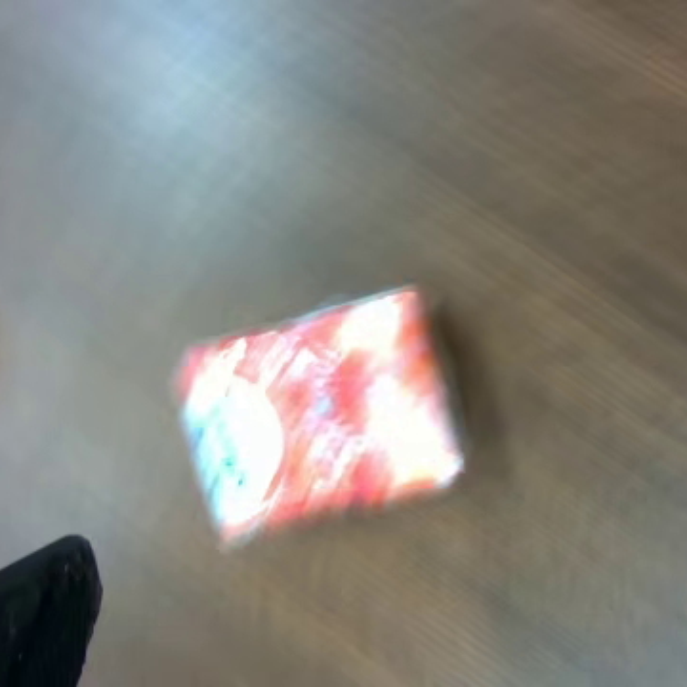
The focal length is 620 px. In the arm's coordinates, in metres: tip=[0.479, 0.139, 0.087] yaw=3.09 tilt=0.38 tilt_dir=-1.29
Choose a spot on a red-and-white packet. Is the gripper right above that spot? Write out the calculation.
Red-and-white packet: at (319, 378)
Where the gripper would land: (433, 448)
Offset right in the picture ≈ -0.032 m
Offset up in the picture ≈ 0.018 m
Picture right, in the arm's axes = (cos(yaw), sin(yaw)) = (cos(3.09), sin(3.09)) = (-0.999, 0.052)
Picture up, in the arm's axes = (-sin(yaw), cos(yaw)) = (-0.052, -0.999)
Move = offset right * picture right + offset up * picture up = -0.032 * (-0.999, 0.052) + 0.018 * (-0.052, -0.999) = (0.031, -0.020) m
New position = tip + move = (0.479, 0.139) + (0.031, -0.020) = (0.510, 0.119) m
Distance to move = sqrt(0.031^2 + (-0.020)^2) = 0.037 m
Lined up (within 0.02 m)? 0.037 >= 0.02, so no
